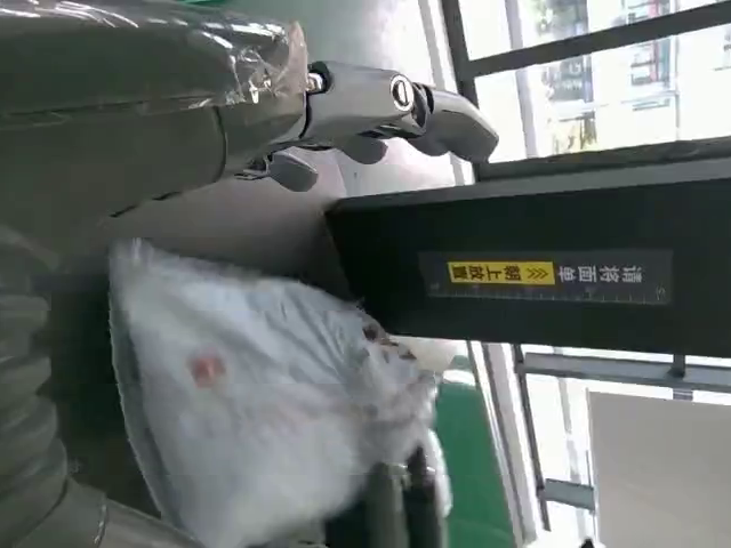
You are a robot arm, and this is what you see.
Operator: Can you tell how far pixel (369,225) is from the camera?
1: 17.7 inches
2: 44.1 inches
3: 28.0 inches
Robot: 1
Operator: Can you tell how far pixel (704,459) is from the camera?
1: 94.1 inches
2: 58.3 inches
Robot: 1
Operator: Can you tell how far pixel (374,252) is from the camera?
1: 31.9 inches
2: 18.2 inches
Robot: 2
